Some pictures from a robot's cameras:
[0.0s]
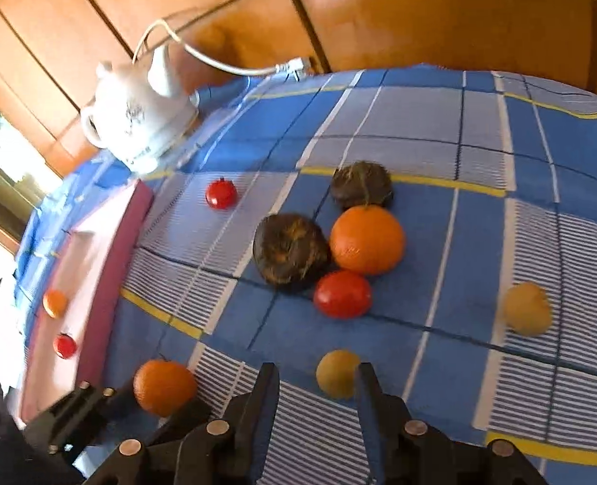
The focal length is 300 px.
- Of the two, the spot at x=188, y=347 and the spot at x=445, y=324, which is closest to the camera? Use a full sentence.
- Between the spot at x=188, y=347 and the spot at x=445, y=324, the lens is nearest to the spot at x=445, y=324.
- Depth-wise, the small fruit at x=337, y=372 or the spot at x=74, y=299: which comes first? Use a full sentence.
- Comparing the small fruit at x=337, y=372 with the spot at x=74, y=299, the nearer to the camera is the small fruit at x=337, y=372.
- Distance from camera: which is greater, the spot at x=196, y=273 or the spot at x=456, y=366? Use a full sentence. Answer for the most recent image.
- Seen from the camera, of the spot at x=196, y=273 and the spot at x=456, y=366 the further one is the spot at x=196, y=273.
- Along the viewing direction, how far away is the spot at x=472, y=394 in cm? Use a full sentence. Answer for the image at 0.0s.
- Judging by eye, the spot at x=472, y=394 is 10.9 cm from the camera.
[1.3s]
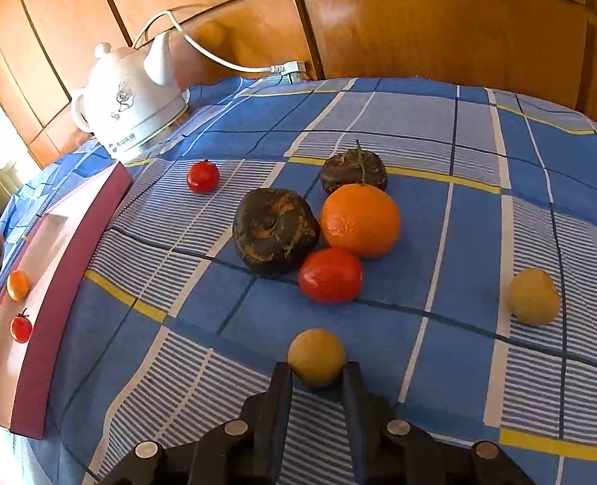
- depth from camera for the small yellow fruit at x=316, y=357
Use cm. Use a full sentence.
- Seen from the camera, the small yellow fruit at x=316, y=357 lies at a depth of 10.8 cm.
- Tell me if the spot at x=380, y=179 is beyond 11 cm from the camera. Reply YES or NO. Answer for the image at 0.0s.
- YES
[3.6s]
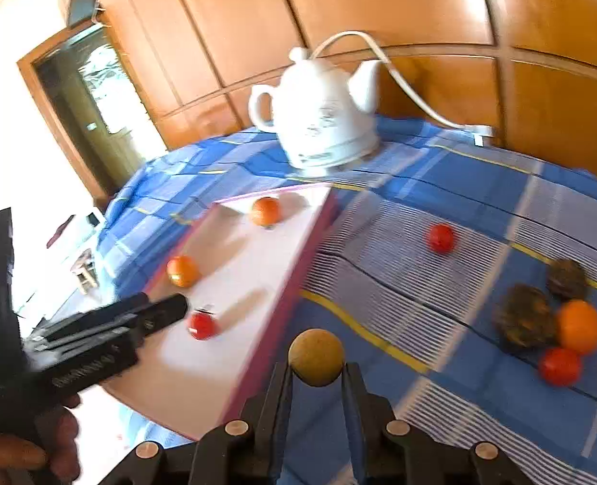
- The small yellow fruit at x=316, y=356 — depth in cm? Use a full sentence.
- The camera sees the small yellow fruit at x=316, y=356 at a depth of 11.0 cm.
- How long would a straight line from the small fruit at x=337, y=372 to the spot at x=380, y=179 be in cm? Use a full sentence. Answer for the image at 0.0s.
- Going straight from the small fruit at x=337, y=372 to the spot at x=380, y=179 covers 12.7 cm.
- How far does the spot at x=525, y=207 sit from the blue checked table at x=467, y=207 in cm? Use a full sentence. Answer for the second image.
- distance from the blue checked table at x=467, y=207 to the spot at x=525, y=207 is roughly 4.4 cm
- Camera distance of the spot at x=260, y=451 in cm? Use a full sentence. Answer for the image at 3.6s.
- The camera's distance to the spot at x=260, y=451 comes out to 6.3 cm.
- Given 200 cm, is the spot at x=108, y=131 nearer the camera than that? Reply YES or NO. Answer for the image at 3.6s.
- NO
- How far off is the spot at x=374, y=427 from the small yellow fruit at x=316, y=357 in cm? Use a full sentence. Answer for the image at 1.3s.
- The vector from the small yellow fruit at x=316, y=357 to the spot at x=374, y=427 has a length of 4.4 cm.
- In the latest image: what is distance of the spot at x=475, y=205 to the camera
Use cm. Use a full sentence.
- The estimated depth of the spot at x=475, y=205 from the camera is 28.2 cm.
